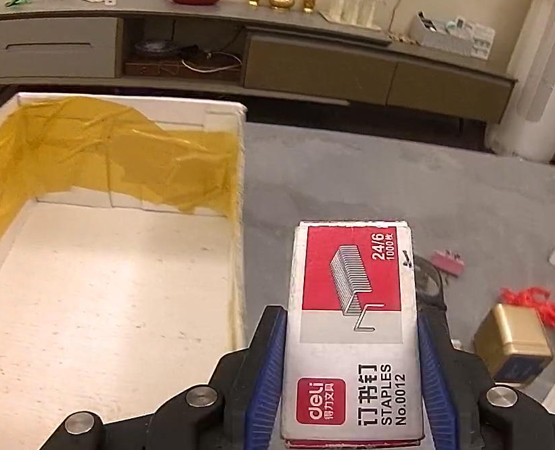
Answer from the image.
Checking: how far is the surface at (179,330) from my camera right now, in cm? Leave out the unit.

30.3

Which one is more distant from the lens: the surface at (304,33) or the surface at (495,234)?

surface at (304,33)

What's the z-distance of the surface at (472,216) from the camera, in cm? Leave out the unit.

48.9

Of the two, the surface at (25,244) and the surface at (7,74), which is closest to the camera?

surface at (25,244)

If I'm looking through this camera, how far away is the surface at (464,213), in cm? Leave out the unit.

49.0

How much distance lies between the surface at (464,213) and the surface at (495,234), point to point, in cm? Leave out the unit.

4.8

